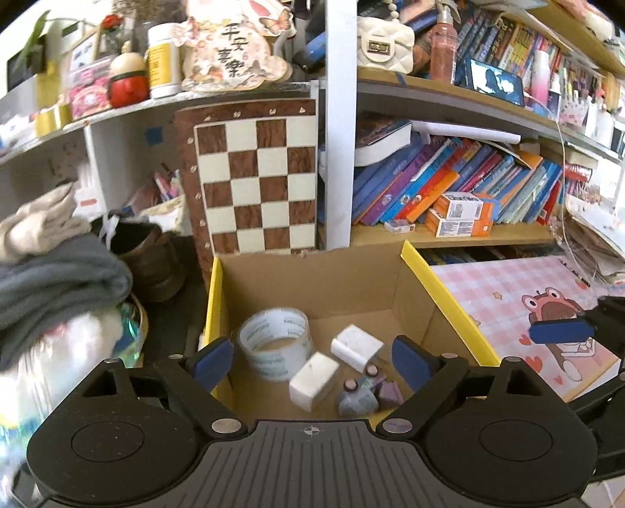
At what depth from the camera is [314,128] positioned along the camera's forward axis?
0.898ft

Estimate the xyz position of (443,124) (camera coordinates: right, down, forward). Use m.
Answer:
(0.196, -0.217, 0.366)

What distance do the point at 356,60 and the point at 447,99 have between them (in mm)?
269

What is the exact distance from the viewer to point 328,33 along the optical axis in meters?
0.28

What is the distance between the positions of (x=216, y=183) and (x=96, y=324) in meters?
0.20

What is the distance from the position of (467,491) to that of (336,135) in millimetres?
401

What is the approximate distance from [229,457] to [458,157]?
0.61 meters

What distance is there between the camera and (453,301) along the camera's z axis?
0.858 feet

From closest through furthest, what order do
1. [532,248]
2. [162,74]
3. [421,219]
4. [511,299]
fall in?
[162,74], [511,299], [421,219], [532,248]

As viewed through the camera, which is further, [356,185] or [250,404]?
[356,185]

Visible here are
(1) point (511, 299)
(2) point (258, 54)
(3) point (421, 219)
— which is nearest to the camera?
(2) point (258, 54)

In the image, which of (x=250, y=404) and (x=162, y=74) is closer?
(x=250, y=404)

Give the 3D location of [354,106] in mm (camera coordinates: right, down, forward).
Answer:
(55, -219, 345)

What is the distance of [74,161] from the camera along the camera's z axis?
0.53m

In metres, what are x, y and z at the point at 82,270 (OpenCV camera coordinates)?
(-0.227, 0.000, 0.221)

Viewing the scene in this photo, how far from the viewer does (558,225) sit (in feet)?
1.97

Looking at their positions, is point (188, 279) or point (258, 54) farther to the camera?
point (188, 279)

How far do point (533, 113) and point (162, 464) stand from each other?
0.67m

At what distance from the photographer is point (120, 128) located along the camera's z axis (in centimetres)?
43.4

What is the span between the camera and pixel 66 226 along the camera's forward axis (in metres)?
0.23

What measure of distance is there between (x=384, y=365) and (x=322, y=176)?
279 mm

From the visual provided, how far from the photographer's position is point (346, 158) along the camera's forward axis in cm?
38.9

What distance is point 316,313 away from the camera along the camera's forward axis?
0.40m
